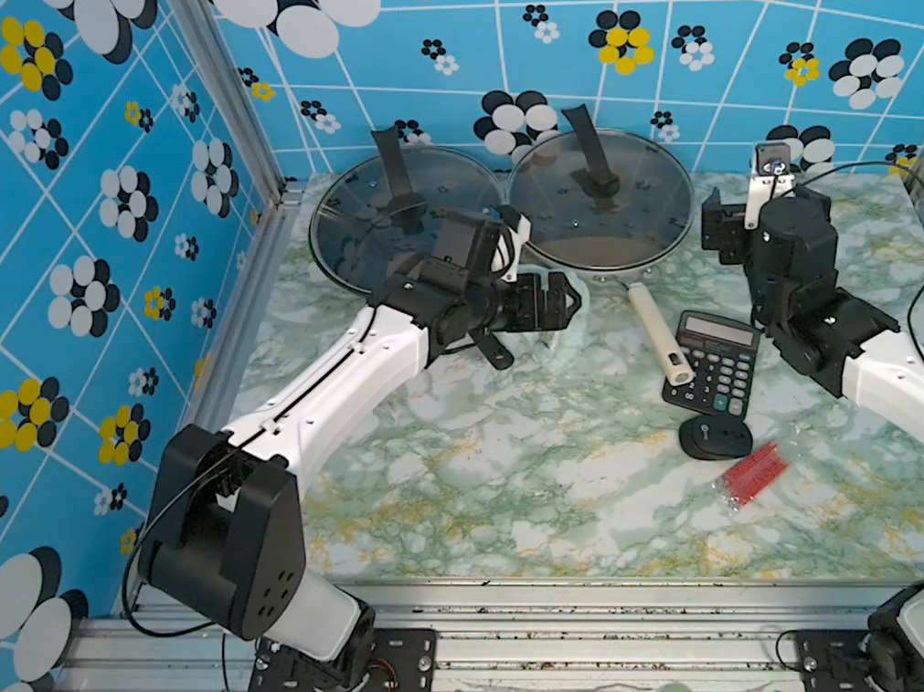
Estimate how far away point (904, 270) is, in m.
1.11
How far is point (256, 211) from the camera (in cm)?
123.2
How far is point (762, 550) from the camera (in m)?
0.84
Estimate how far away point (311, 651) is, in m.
0.60
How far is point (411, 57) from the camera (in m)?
1.07
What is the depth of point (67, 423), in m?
0.76
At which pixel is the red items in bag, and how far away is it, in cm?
(755, 476), 88.4 cm
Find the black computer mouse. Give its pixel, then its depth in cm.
(700, 438), 89.5 cm
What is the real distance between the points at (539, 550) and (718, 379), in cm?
33.9
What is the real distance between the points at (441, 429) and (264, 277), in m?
0.43
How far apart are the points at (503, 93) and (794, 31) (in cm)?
47.0
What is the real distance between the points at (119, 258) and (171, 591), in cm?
53.9
